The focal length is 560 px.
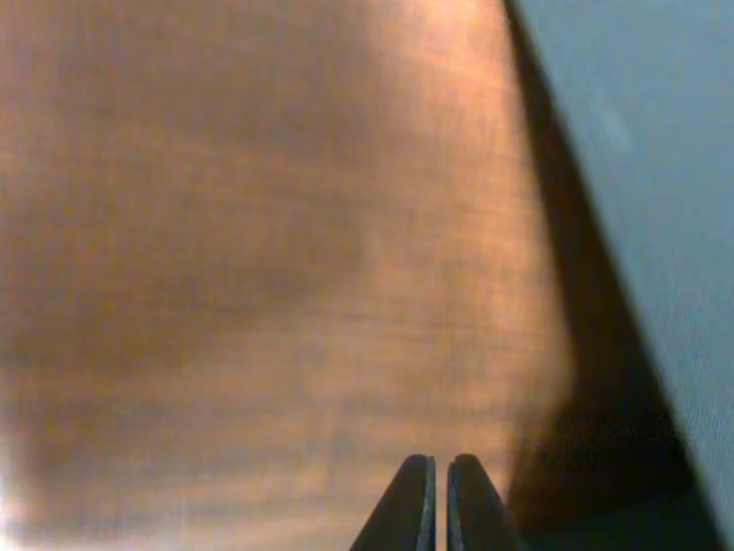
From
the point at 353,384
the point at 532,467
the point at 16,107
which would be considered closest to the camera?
the point at 16,107

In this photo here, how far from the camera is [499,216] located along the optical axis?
0.159 m

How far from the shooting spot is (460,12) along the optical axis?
0.153 meters

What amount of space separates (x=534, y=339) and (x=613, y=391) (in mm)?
40

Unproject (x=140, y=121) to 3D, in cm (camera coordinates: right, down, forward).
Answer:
(-4.6, -3.2, 12.2)

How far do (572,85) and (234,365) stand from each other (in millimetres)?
114

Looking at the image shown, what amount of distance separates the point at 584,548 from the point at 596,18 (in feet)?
0.527

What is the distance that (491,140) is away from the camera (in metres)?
0.157

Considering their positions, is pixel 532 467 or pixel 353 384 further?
pixel 532 467

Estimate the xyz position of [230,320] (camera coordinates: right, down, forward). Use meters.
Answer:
(-0.030, 0.010, 0.129)

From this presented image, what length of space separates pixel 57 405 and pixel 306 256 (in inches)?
2.29

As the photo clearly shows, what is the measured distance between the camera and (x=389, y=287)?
14.5 centimetres

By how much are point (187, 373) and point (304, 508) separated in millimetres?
43

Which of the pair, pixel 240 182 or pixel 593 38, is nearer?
pixel 240 182

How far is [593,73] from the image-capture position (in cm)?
15.2

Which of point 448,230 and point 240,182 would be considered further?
point 448,230

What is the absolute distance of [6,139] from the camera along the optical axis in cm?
11.4

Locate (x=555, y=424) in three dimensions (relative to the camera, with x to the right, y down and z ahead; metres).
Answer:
(0.058, 0.046, 0.167)

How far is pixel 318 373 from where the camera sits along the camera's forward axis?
13.8 cm

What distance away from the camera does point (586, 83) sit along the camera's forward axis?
15.0 cm

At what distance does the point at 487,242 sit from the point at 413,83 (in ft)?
0.156

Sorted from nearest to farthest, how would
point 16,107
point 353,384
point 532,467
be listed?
point 16,107
point 353,384
point 532,467

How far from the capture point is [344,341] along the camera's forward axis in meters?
0.140
